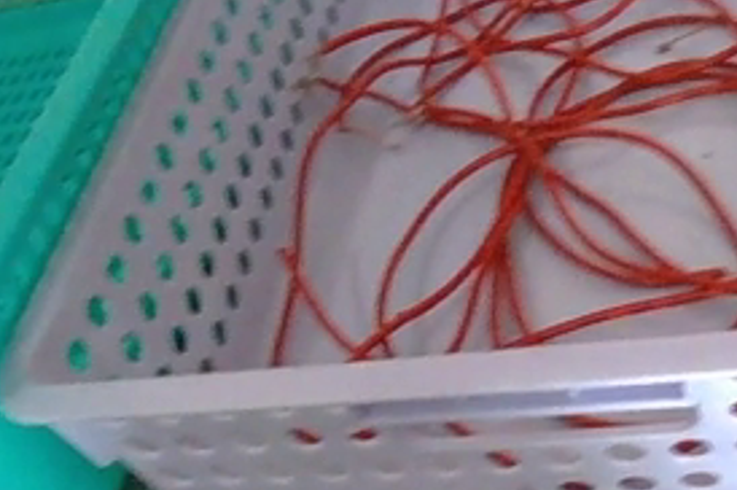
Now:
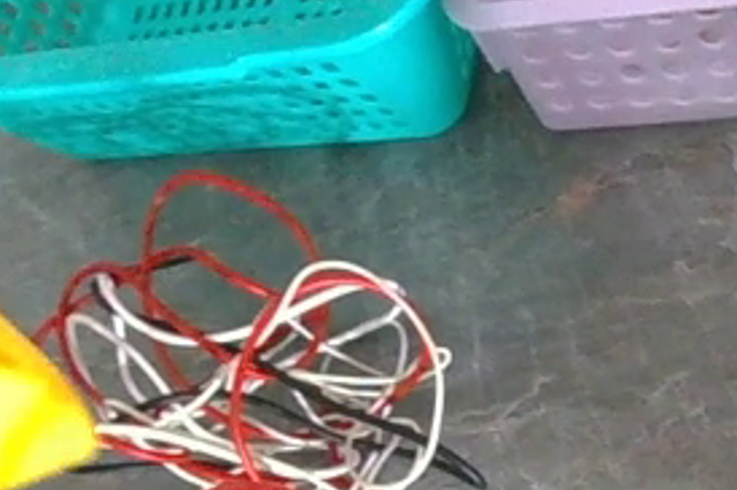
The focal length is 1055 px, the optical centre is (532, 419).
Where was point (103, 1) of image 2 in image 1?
out of view
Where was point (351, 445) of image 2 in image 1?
out of view
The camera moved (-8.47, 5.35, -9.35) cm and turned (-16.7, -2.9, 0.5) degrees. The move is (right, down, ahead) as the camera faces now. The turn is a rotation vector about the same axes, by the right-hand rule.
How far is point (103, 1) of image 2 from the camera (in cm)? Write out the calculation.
Match in image 1: out of view, so can't triangulate
Depth ≈ 49.2 cm
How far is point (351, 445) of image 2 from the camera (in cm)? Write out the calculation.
Match in image 1: out of view, so can't triangulate
Depth ≈ 37.0 cm
